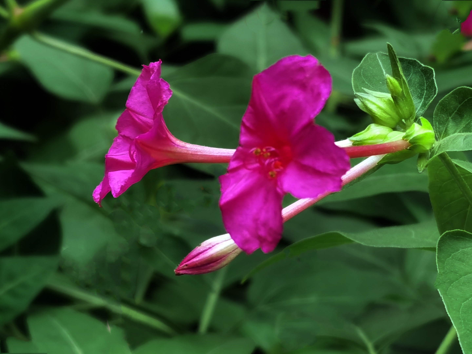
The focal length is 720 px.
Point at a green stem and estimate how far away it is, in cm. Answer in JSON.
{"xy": [110, 306], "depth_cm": 17.9}
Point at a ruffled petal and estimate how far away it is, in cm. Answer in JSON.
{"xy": [134, 130], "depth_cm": 12.8}
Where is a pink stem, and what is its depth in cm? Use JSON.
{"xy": [227, 153], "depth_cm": 12.5}
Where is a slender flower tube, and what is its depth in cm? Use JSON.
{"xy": [230, 249], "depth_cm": 12.0}
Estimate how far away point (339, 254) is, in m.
0.211
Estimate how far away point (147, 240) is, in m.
0.171
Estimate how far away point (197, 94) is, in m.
0.191
